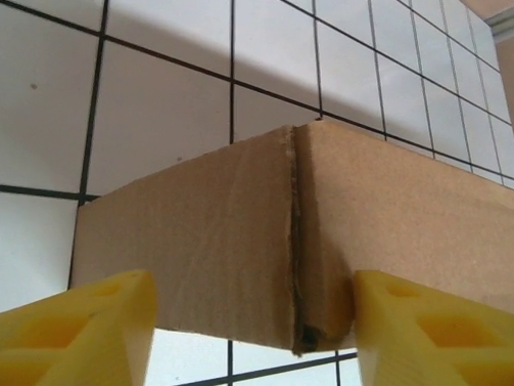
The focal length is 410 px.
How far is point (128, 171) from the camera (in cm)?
23.7
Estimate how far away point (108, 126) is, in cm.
23.6
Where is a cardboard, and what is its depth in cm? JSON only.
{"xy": [253, 232], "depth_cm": 10.7}
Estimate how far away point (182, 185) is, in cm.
14.1
